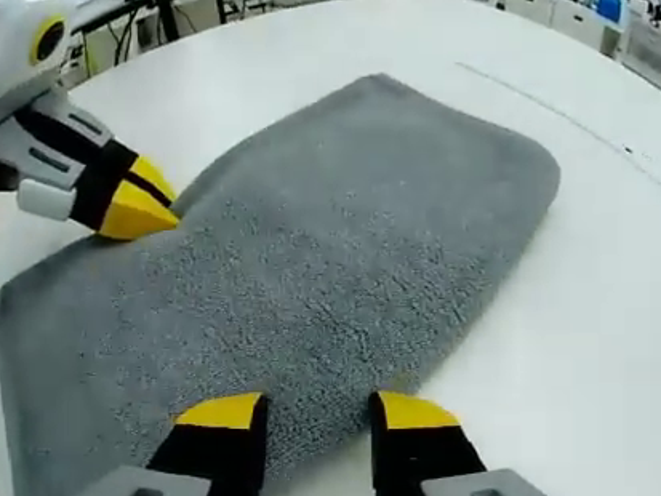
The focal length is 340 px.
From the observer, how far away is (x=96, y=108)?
0.352 metres

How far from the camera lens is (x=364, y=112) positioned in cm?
25.0

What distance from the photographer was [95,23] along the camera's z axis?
429 mm

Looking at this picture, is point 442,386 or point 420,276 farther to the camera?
point 420,276

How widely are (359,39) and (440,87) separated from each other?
191 mm

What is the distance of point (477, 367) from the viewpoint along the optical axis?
5.48 inches

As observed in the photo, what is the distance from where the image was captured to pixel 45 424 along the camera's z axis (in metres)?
0.102

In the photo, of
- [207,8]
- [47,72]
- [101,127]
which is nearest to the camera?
[47,72]

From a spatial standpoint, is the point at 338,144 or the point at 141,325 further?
the point at 338,144

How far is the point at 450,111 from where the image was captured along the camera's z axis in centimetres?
25.0

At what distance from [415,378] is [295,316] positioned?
59 millimetres

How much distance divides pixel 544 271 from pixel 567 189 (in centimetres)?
9.4

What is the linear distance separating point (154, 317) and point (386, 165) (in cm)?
16.0

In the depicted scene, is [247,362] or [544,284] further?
[544,284]

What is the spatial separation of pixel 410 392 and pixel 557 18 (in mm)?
2677

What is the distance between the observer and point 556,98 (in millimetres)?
321

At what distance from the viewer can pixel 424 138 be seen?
0.743 ft

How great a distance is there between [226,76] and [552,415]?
0.435m

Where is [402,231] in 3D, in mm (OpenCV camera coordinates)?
(37, -9, 173)

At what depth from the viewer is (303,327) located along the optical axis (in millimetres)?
143

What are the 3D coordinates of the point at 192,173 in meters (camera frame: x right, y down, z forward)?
(-0.102, -0.056, 0.235)

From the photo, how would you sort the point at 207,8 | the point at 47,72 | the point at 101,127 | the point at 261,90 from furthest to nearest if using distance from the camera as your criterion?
the point at 207,8, the point at 261,90, the point at 101,127, the point at 47,72

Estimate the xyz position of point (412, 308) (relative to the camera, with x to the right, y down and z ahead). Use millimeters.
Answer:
(36, 27, 147)
